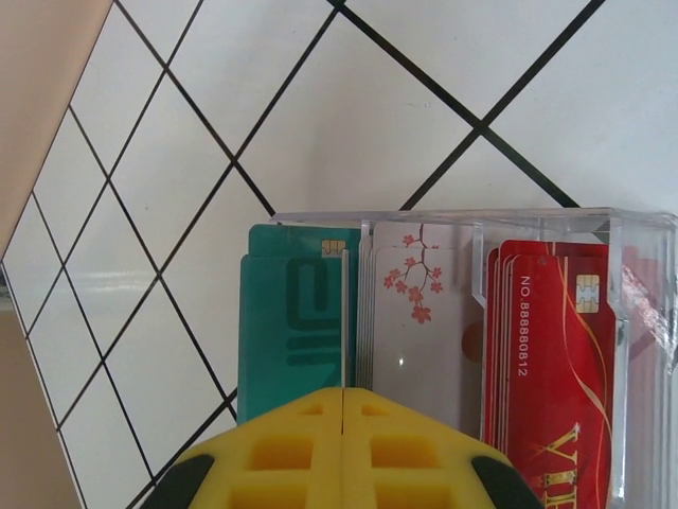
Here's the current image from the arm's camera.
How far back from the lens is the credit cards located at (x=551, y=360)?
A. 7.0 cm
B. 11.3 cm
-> B
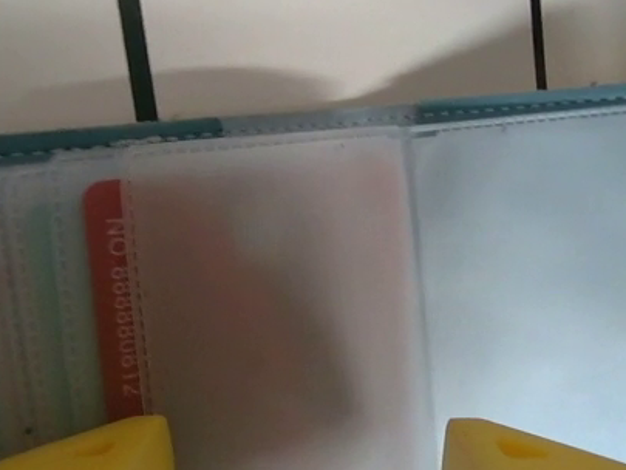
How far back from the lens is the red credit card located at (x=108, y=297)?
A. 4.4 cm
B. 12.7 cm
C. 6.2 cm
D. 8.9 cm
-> D
